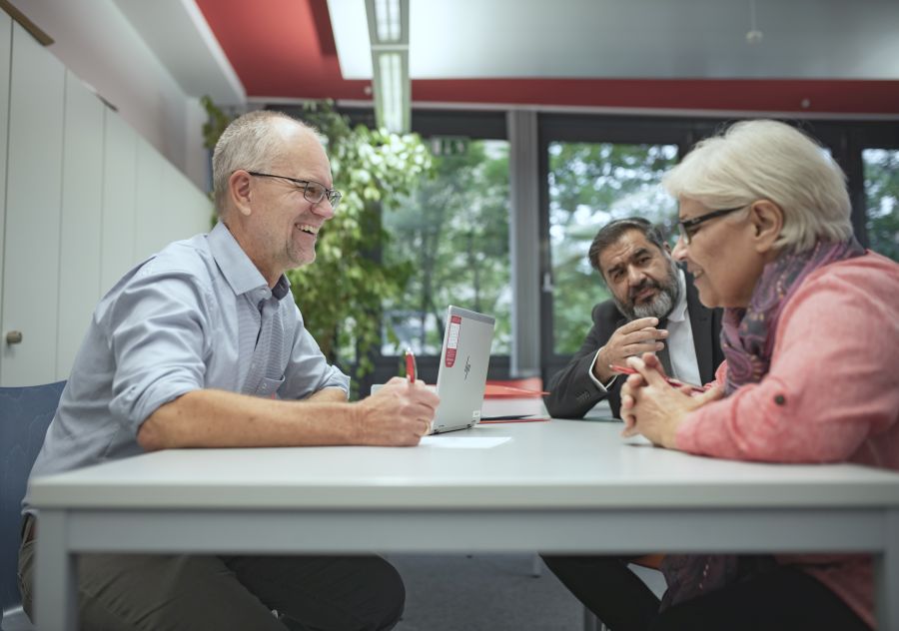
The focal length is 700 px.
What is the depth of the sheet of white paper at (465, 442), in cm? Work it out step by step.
Opposite edges: (420, 441), (509, 441)
Real span ~ 18.6 cm
Span in pixels = 509 - 420 = 89 px
Distance = focal length * real span / span in pixels = 700 * 18.6 / 89 = 146.3 cm
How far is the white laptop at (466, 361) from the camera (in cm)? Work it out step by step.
Opposite edges: (471, 310), (453, 431)
Real span ~ 31.4 cm
Span in pixels = sqrt((471 - 453)**2 + (431 - 310)**2) = 122 px
Distance = focal length * real span / span in pixels = 700 * 31.4 / 122 = 180.2 cm
